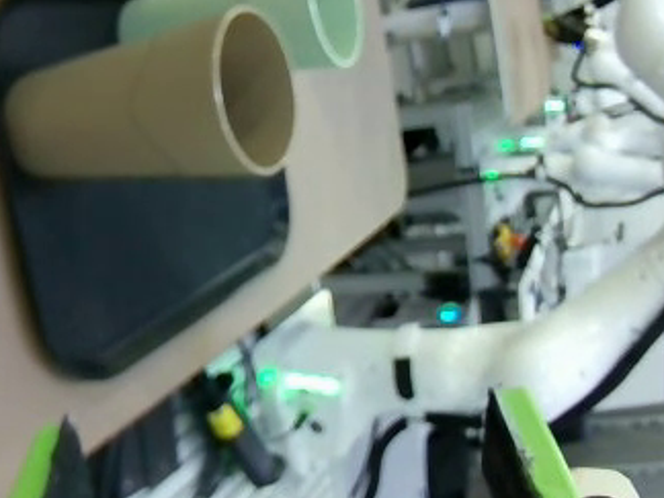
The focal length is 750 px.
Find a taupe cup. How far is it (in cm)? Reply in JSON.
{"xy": [197, 99], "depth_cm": 34.8}
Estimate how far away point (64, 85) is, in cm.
40.6
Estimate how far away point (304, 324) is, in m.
1.030
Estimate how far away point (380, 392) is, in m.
0.915
